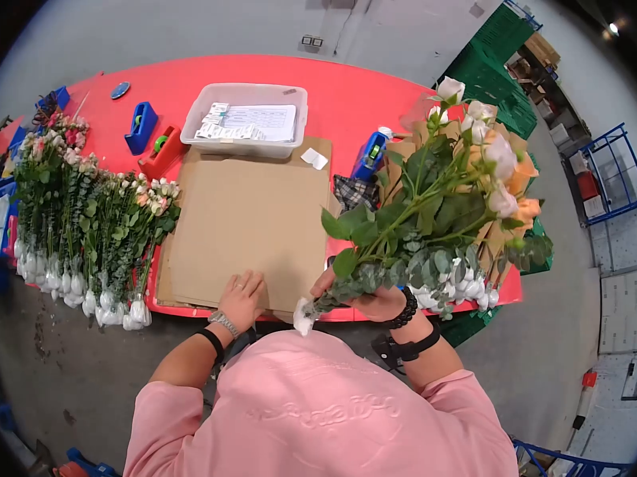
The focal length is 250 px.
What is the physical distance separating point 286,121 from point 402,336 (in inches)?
31.10

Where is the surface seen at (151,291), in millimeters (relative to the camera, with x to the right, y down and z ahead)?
(-544, 166, 648)

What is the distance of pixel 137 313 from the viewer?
558 mm

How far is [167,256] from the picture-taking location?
0.66 metres

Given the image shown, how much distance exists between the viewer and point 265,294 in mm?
606

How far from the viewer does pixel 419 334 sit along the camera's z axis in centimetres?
36.5

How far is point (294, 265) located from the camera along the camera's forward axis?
0.67 m

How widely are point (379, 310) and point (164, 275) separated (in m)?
0.66

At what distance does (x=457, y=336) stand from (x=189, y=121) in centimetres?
195.7

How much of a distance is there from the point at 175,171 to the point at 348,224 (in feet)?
2.57

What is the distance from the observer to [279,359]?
1.121 ft

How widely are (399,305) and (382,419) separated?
17.7cm

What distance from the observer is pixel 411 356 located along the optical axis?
36.7cm

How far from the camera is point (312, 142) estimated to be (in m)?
0.86

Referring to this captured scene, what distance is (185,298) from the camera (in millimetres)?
642

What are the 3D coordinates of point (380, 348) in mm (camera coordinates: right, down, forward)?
(113, 201, 410)

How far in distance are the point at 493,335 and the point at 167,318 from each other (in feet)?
8.49

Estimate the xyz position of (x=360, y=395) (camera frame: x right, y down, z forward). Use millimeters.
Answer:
(50, 191, 251)
